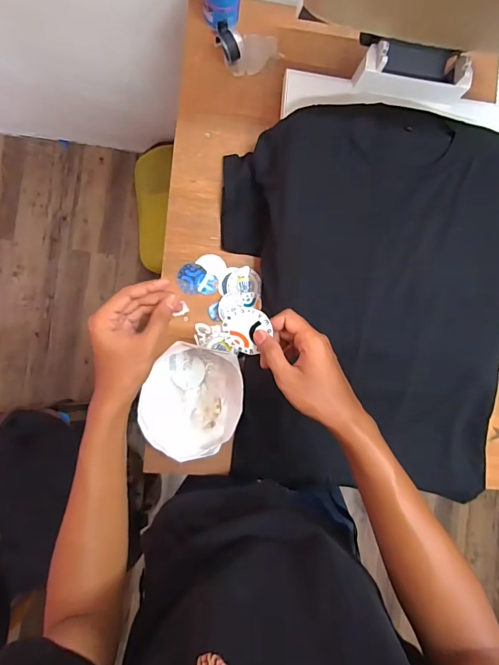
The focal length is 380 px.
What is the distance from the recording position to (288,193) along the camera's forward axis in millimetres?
631

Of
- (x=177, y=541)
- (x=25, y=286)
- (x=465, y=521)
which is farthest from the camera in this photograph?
(x=465, y=521)

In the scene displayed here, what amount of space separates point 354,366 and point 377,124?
15.44 inches

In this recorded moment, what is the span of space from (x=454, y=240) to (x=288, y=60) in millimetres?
454

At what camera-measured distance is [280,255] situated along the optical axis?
0.620 m

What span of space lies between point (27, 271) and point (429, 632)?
1.541 m

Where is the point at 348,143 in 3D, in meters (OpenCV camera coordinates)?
(0.164, -0.313, 0.631)

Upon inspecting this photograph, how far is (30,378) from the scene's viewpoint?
4.667 feet

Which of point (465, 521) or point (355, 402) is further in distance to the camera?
point (465, 521)

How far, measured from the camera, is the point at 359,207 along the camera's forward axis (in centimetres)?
64.4

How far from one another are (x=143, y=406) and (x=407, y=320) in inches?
18.90

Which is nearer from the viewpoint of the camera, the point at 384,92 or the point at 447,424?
the point at 384,92

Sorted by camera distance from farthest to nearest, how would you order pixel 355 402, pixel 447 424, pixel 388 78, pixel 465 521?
pixel 465 521
pixel 447 424
pixel 388 78
pixel 355 402

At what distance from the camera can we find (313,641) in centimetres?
30.0

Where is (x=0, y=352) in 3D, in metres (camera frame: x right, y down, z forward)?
(-0.918, 0.073, 1.407)

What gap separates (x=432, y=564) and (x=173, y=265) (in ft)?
1.860

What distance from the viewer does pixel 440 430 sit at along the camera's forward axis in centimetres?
71.0

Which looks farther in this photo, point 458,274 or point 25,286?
point 25,286

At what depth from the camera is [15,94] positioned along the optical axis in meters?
1.424

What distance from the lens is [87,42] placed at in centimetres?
142.9

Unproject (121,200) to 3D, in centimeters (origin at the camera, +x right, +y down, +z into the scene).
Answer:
(-48.7, -50.3, 145.5)

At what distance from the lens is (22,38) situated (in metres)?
1.412

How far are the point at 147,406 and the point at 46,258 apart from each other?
105.5cm
